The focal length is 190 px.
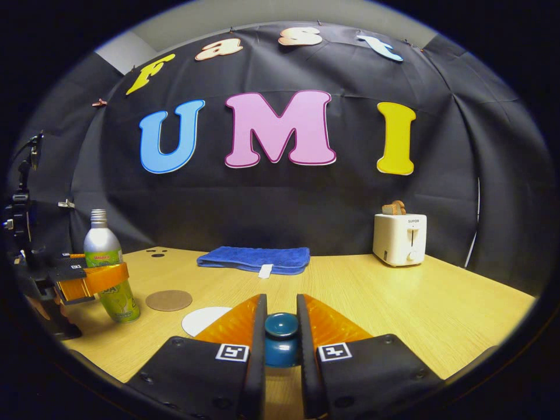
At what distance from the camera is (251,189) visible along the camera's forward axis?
2.110 ft

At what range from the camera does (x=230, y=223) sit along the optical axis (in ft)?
2.218

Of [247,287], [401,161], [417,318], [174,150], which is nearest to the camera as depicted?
[417,318]

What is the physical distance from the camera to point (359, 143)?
1.839 feet

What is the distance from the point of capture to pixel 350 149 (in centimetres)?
57.1

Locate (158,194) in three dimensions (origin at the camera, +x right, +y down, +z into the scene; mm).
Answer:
(-521, -79, 683)

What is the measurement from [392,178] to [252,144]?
511 millimetres

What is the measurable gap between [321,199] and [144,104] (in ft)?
3.306

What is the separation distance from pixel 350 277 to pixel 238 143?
1.961ft

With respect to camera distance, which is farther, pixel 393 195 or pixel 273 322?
pixel 393 195

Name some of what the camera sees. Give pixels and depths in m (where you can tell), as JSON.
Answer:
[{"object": "bottle", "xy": [107, 262]}, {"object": "round coaster", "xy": [168, 300], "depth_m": 0.282}]

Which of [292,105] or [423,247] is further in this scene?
[292,105]

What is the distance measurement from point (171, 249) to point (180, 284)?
43.7cm

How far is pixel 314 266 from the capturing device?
1.790ft

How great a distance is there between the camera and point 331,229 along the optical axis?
0.639 meters

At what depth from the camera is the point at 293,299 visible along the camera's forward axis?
12.98 inches

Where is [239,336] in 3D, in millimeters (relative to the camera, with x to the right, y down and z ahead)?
(-21, 74, 75)

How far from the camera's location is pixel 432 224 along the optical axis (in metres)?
0.533
